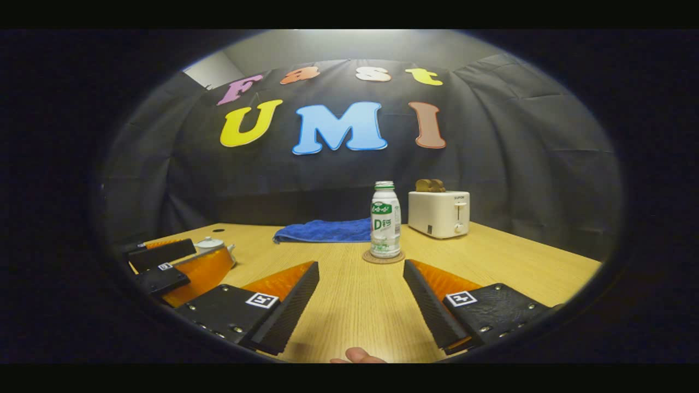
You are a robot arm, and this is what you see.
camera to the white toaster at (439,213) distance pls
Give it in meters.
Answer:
0.431
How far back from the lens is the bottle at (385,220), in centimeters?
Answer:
33.6
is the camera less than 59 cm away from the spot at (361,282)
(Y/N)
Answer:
Y
